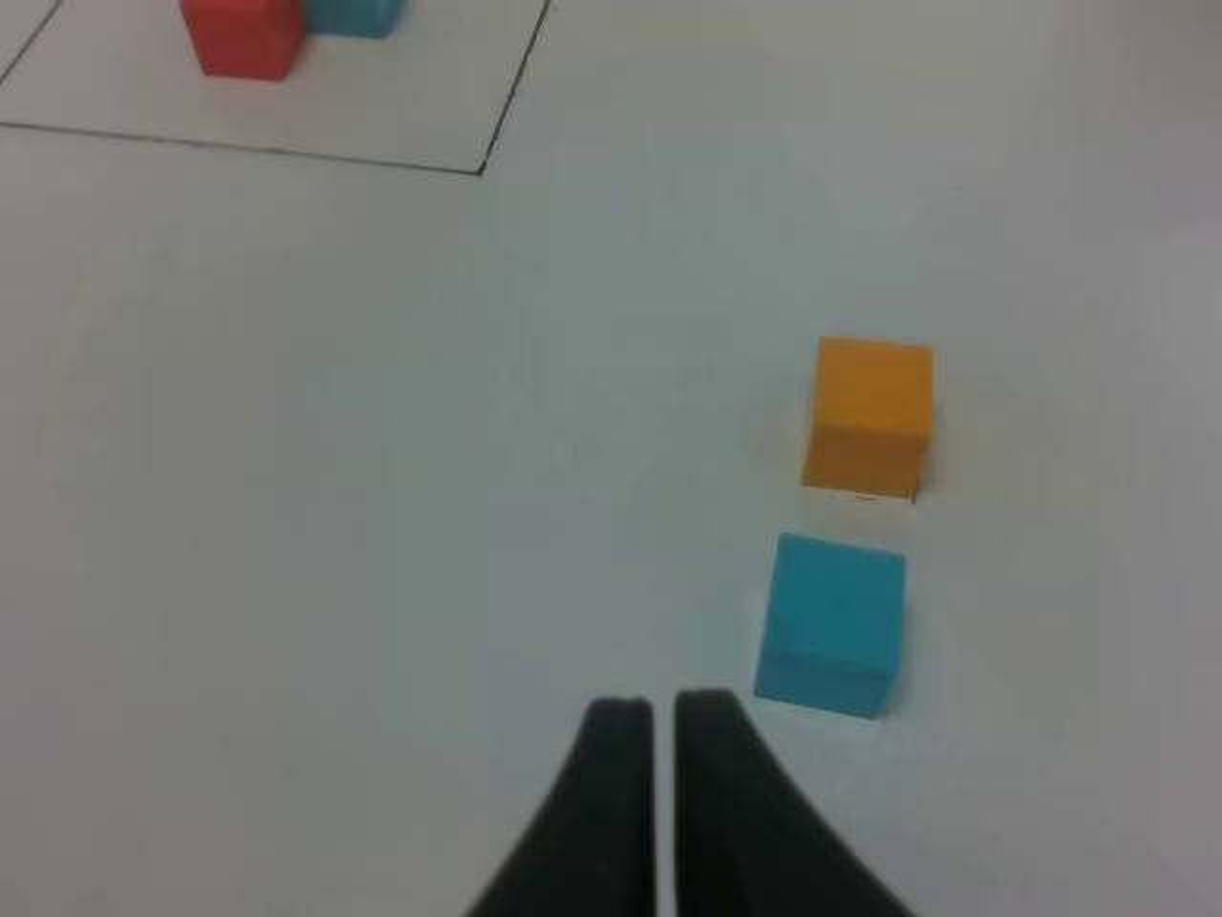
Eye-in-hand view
gripper aperture needed for the orange cube seen at (871, 419)? Measure in millimetres. -> 40 millimetres.
Would the cyan-blue block seen at (833, 635) make it through a 70 millimetres-wide passage? (yes/no) -> Yes.
depth of the orange cube seen at (871, 419)
Measure in millimetres. -> 394 millimetres.
